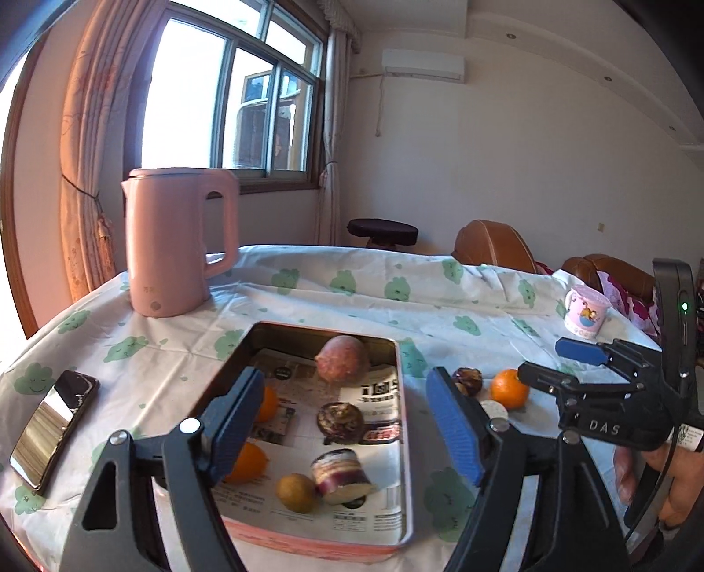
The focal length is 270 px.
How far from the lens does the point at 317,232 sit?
2.426 m

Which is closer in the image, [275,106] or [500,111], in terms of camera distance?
[275,106]

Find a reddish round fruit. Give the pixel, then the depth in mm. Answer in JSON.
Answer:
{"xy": [342, 359], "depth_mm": 235}

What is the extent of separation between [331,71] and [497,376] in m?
2.509

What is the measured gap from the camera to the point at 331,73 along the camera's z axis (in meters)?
1.686

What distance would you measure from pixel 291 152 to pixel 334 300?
204.7cm

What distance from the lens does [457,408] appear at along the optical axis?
0.086 metres

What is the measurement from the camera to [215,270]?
386 mm

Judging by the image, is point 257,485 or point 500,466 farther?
point 257,485

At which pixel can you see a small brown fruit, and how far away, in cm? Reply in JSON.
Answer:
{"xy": [297, 486], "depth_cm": 13.6}

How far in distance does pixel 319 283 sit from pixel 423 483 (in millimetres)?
345

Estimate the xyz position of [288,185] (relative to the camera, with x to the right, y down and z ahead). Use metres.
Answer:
(-0.414, -0.857, 1.836)

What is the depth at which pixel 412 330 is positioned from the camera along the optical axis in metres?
0.371

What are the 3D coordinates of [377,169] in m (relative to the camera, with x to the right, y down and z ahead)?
(0.320, -1.263, 2.345)

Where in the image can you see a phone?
(51, 429)

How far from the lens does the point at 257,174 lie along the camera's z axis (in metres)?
1.596

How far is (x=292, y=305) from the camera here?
0.390 m

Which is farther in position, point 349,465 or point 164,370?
point 164,370

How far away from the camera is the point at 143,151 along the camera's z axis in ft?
2.576

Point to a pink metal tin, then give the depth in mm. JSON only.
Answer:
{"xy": [403, 440], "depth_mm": 157}

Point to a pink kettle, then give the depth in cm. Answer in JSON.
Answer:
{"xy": [181, 240], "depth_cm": 32.2}

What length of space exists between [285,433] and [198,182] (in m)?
0.334

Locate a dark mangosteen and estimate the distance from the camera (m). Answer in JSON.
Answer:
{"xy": [340, 420], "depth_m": 0.193}
